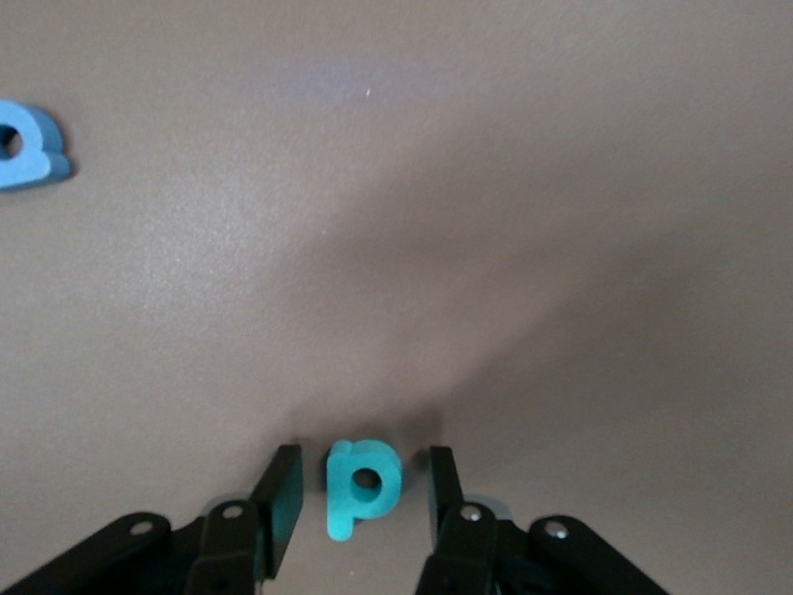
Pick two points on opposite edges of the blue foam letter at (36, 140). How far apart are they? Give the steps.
True size ≈ 2.3 cm
Opposite edges: (36, 107), (36, 186)
Size in pixels = 186 - 107 = 79 px
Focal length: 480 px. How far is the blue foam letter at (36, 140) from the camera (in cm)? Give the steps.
Distance = focal length * true size / size in pixels = 480 * 2.3 / 79 = 14.0 cm
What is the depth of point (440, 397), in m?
0.159
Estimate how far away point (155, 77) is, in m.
0.144
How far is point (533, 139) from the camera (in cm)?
14.8
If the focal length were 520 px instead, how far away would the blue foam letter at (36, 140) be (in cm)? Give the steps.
Distance = focal length * true size / size in pixels = 520 * 2.3 / 79 = 15.1 cm
